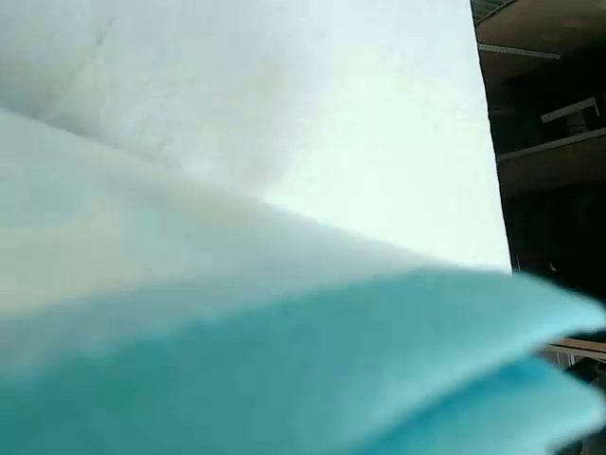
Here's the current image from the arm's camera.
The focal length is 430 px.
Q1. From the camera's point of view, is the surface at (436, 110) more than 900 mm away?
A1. no

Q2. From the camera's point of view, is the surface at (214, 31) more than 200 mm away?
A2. yes

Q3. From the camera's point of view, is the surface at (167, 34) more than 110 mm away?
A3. yes

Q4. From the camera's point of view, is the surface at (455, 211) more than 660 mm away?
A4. no

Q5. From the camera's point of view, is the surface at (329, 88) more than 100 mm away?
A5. yes

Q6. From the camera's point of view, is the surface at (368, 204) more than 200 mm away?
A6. yes

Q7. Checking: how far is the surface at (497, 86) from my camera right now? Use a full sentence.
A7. Judging by eye, the surface at (497, 86) is 1715 mm from the camera.

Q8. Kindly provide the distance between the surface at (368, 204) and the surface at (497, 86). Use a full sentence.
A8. The surface at (497, 86) lies at a distance from the surface at (368, 204) of about 1652 mm.

